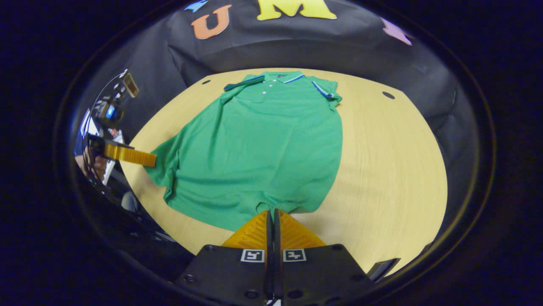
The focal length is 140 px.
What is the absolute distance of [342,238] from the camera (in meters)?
0.122

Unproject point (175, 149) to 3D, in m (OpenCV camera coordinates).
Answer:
(-0.204, -0.016, 0.236)

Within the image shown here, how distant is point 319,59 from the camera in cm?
42.0

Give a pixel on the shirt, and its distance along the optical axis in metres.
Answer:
(263,148), 0.219 metres

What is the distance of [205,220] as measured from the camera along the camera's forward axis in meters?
0.158

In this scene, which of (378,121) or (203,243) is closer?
(203,243)

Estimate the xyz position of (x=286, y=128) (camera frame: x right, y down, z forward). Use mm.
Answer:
(25, -57, 242)

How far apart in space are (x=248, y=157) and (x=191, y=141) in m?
0.144

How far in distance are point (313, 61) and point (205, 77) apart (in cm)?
67.2

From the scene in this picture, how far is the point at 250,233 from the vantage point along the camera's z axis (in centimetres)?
9.2

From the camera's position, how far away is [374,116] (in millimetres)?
244

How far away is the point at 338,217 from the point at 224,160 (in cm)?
19.4

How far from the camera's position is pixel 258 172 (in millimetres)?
192

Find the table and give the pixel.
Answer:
(390, 162)

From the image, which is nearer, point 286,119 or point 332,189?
point 332,189

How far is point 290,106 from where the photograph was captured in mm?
288

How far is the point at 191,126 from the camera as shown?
0.278 meters

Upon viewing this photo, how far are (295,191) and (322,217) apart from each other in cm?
5.2

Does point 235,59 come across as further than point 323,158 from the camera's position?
Yes
